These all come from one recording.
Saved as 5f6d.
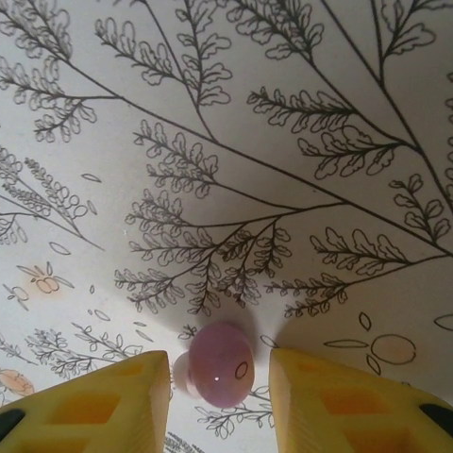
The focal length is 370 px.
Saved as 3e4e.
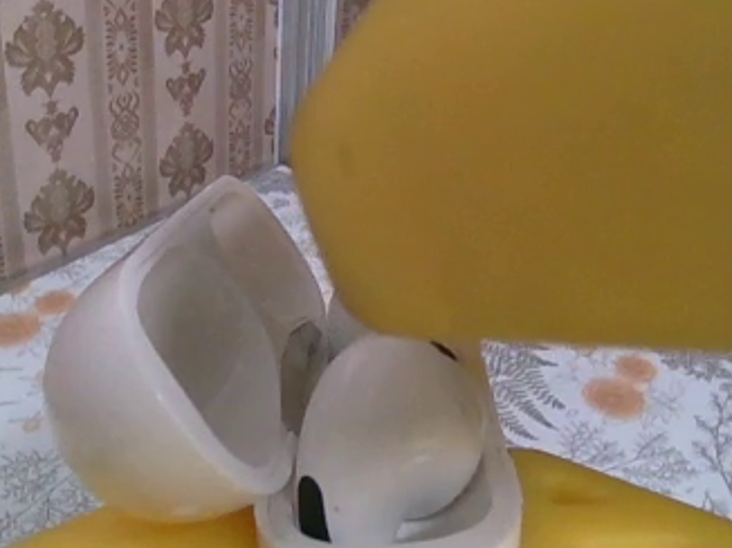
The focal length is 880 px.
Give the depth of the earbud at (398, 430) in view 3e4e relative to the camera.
Depth: 6.7 cm.
